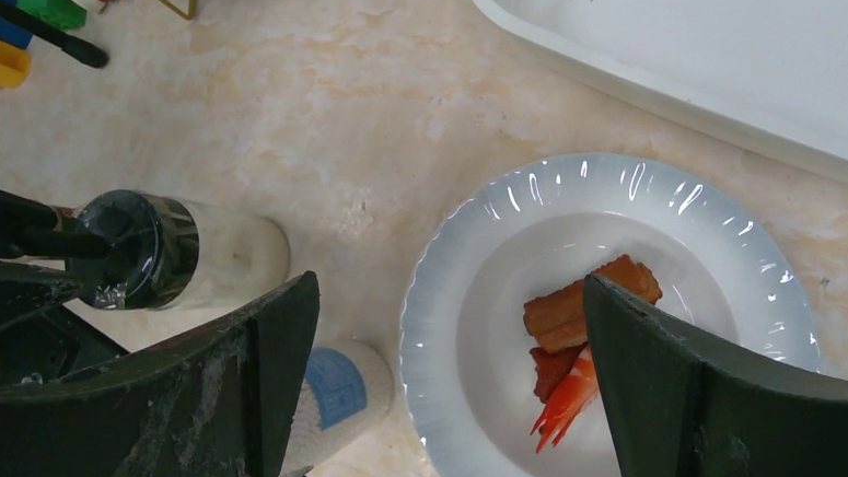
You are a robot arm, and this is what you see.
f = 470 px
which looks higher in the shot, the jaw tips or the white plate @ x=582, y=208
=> The white plate @ x=582, y=208.
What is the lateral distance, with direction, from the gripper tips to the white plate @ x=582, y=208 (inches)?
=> 2.8 in right.
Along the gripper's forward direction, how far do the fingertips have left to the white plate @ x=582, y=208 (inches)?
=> 3.7 in.
